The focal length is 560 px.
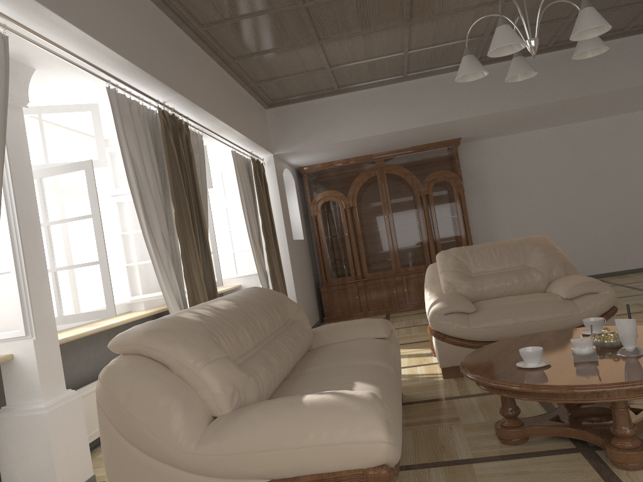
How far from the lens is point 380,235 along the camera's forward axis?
8.02m

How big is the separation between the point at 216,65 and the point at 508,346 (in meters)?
3.46

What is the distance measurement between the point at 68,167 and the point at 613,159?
7.55 metres

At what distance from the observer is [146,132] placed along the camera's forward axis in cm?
368

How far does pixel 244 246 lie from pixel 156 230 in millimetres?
3268

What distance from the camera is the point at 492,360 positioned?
9.03 ft

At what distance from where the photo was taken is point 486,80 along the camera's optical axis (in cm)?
640

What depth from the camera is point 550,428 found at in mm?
2597

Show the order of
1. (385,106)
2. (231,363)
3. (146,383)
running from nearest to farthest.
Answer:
(146,383) < (231,363) < (385,106)

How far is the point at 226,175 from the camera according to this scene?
6.84 meters

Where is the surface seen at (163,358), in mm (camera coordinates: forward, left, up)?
(2029, 575, -427)

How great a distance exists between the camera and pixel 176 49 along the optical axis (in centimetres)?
396

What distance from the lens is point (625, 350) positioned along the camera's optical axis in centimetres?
246

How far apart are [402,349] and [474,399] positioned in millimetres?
1863

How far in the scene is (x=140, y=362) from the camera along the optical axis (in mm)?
2027

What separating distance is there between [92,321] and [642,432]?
3588 millimetres

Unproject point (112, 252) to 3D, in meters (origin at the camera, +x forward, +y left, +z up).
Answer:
(4.71, 1.77, -0.10)

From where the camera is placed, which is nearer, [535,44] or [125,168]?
[535,44]

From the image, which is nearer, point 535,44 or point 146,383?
point 146,383

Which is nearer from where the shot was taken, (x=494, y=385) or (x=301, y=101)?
(x=494, y=385)

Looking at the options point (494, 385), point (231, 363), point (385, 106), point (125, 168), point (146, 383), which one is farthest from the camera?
point (385, 106)

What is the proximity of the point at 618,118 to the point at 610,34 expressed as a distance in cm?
234

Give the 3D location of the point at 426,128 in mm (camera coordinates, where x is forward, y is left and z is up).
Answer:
(6725, -1270, 1354)
